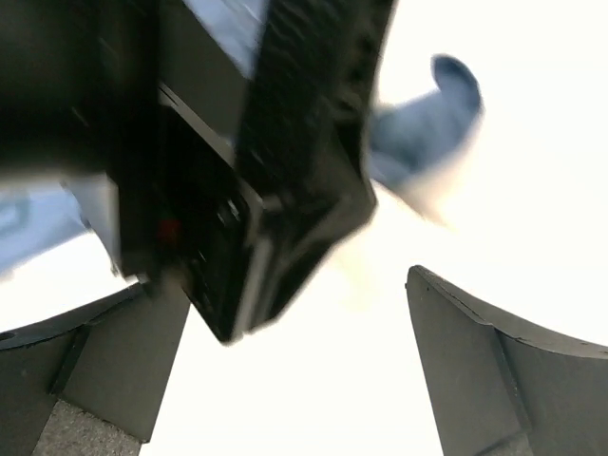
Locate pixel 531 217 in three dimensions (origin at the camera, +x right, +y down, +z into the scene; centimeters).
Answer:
(16.6, -0.6, 28.1)

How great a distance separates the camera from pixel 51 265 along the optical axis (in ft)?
1.20

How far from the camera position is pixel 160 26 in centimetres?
6.2

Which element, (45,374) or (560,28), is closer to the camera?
(45,374)

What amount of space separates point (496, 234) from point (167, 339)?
249 millimetres

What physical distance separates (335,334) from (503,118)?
0.712 feet

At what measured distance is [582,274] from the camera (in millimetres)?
269

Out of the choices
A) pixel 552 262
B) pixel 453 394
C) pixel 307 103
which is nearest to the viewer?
pixel 307 103

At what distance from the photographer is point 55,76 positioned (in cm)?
6.5

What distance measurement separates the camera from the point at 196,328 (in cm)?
32.4

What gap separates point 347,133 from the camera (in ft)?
0.32

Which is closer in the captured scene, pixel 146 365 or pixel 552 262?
pixel 146 365

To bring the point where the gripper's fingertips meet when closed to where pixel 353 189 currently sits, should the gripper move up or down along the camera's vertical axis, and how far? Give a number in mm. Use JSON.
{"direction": "up", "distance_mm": 31}

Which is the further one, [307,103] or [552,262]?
[552,262]

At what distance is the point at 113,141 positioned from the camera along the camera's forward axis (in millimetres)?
72

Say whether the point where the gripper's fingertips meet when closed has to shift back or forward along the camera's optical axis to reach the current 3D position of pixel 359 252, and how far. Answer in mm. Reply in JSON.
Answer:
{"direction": "forward", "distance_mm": 155}

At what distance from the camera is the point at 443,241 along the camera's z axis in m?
0.29

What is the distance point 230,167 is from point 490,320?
7.0cm

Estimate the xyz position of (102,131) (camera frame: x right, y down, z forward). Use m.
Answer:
(-0.040, -0.018, 0.072)

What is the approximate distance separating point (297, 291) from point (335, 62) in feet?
0.26

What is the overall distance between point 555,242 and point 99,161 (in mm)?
300

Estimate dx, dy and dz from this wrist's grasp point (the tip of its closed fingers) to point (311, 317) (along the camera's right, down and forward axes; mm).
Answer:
(6, 56, 156)

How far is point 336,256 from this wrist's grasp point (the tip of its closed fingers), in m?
0.16

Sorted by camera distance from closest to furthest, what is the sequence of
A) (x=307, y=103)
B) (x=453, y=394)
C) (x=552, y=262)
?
(x=307, y=103) → (x=453, y=394) → (x=552, y=262)

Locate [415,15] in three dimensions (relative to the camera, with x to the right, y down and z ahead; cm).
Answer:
(9.1, -18.3, 32.4)

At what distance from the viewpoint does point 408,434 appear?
0.28m

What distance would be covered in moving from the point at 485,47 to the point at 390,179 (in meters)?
0.14
